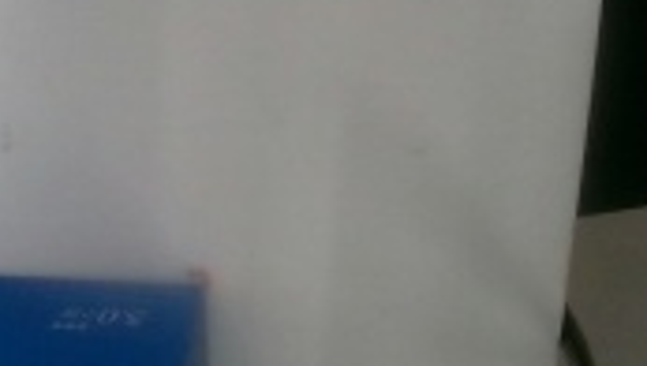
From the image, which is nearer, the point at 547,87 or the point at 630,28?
the point at 547,87

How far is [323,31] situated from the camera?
29.3 centimetres

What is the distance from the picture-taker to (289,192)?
317mm

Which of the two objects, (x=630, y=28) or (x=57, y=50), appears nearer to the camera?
(x=57, y=50)

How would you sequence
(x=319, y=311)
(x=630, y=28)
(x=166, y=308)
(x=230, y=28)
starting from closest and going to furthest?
(x=230, y=28)
(x=166, y=308)
(x=319, y=311)
(x=630, y=28)

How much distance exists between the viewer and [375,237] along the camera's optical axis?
0.325m

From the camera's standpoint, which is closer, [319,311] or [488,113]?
[488,113]

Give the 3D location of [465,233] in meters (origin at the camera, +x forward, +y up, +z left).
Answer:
(0.324, -0.019, -0.054)

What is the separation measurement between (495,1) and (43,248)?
0.200 meters

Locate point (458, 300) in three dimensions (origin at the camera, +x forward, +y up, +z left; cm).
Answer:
(33.5, -4.6, -5.2)

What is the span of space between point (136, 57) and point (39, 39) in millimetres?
37

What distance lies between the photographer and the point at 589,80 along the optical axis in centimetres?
30.4

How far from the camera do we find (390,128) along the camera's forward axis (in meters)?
0.308

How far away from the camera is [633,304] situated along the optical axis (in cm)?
111.1

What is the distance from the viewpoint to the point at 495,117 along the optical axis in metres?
0.307

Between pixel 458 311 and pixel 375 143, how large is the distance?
0.079 meters

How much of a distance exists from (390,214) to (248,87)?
74mm

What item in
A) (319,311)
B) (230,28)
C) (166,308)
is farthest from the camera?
(319,311)

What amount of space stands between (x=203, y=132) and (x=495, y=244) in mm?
121

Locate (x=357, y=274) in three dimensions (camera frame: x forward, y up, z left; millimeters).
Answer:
(331, -36, -12)

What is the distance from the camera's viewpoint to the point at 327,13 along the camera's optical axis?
0.954ft

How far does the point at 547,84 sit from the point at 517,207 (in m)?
0.049

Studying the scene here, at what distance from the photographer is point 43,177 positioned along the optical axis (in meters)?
0.314
